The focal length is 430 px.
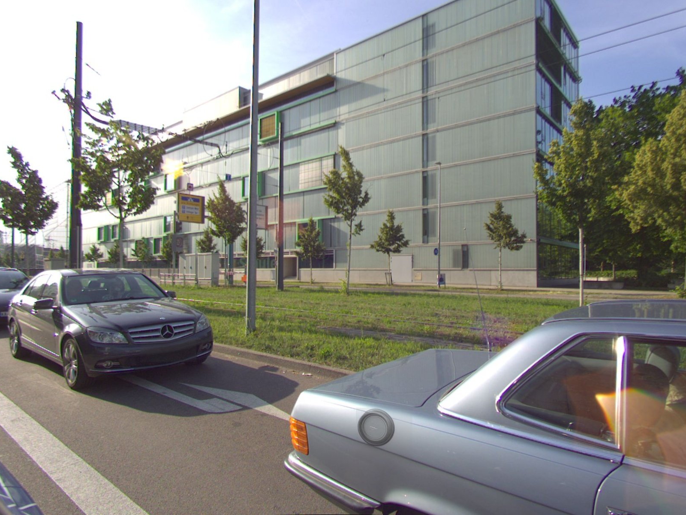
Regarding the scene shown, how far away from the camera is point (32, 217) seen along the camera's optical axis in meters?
18.4

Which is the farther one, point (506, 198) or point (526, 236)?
point (506, 198)

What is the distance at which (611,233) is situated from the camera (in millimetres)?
34080

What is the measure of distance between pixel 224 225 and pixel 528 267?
81.0ft

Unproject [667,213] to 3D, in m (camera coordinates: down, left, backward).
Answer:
(-2.50, -18.83, -25.34)

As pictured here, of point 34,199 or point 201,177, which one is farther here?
point 201,177

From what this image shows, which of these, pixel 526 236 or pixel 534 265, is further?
pixel 534 265

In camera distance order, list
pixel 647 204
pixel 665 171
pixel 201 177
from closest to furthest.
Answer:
1. pixel 665 171
2. pixel 647 204
3. pixel 201 177

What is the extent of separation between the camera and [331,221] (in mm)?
49615

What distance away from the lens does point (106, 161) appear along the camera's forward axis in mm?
13100

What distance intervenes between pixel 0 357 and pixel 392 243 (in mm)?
32890

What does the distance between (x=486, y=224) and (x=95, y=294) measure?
28200mm

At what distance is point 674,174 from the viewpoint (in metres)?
22.2

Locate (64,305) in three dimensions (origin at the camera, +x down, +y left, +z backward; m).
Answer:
(0.63, 3.75, -5.66)

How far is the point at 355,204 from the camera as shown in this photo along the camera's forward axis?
19.2m

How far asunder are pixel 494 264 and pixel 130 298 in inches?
1391

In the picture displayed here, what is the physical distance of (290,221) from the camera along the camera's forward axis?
178 ft

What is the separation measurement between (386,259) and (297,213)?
14423mm

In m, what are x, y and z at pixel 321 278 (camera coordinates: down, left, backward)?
(2.40, 2.54, -50.41)

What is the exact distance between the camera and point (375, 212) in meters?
45.8

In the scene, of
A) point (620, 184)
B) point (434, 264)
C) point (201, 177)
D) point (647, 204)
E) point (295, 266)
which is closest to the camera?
point (620, 184)

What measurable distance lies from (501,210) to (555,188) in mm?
17934

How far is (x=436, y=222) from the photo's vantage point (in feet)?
135
